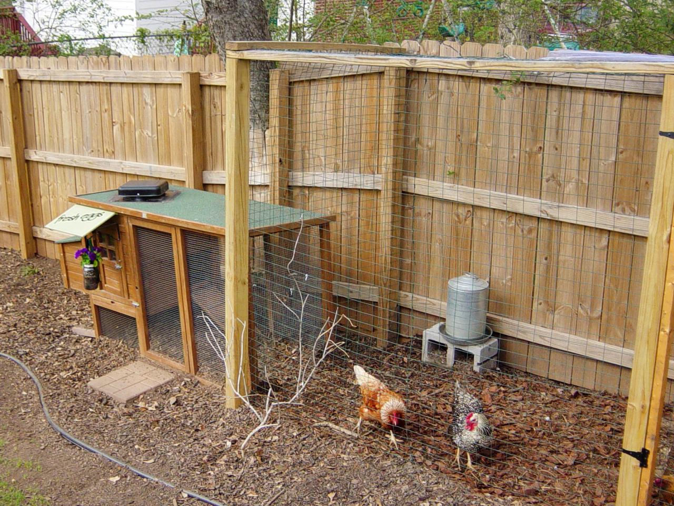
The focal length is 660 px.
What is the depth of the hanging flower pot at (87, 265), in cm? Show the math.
Opposite edges: (84, 247), (96, 289)
Real span ≈ 33.4 cm
Apparent span = sqrt((96 - 84)^2 + (289 - 247)^2) = 44 px
Depth = focal length * real span / apparent span = 660 * 33.4 / 44 = 501.0 cm
